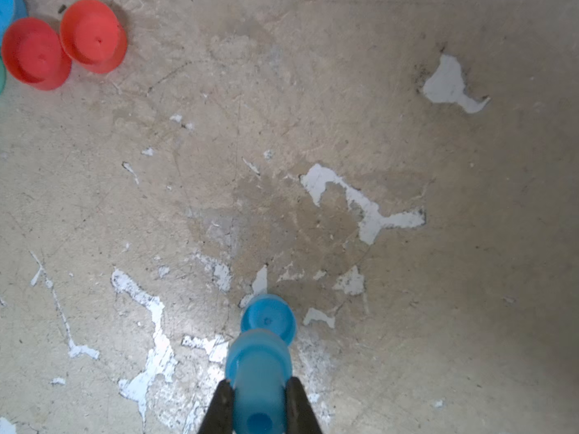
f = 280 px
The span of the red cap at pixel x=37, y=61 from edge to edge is 0.03 meters.
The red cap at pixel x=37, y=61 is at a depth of 0.13 meters.
